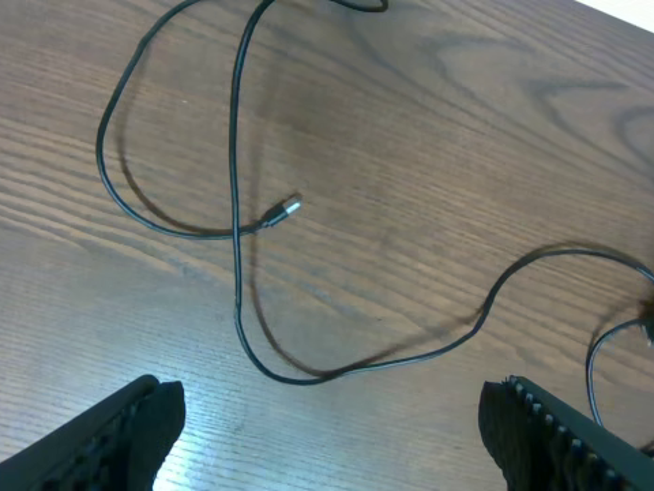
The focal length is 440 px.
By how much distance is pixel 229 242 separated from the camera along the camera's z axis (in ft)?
1.192

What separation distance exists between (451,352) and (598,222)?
0.633ft

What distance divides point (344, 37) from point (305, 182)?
0.133 meters

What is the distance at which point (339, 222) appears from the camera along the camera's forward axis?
1.241 feet

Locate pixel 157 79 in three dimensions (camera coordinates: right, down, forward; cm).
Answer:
(-13.7, -13.4, 36.0)

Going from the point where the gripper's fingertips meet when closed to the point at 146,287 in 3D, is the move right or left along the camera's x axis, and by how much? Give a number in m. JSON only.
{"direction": "left", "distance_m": 0.143}

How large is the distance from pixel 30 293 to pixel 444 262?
1.100ft

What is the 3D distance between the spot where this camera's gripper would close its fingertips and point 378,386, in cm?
29.8

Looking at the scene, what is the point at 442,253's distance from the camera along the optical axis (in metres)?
0.392

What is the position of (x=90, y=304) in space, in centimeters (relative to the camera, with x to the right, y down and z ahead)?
(-18.3, 4.6, 34.5)

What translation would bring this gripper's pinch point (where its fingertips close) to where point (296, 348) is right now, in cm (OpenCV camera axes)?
(-2.6, 5.1, 27.3)

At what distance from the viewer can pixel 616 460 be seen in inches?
2.38

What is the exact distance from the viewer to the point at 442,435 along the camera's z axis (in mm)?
385

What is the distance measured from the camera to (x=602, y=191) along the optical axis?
420mm

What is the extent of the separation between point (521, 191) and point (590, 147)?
0.289ft

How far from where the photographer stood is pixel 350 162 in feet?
1.254

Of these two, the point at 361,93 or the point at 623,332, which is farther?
the point at 623,332

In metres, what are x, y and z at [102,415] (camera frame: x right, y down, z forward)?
(-0.038, 0.029, 0.075)

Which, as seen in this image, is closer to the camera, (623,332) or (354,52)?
(354,52)

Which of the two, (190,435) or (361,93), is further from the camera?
(361,93)

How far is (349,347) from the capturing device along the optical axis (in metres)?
0.375

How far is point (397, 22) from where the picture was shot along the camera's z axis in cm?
39.4

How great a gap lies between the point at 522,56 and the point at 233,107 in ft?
0.898

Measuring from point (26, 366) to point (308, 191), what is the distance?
0.255m

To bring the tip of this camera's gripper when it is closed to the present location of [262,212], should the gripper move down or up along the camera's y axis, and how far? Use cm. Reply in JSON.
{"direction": "up", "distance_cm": 6.1}
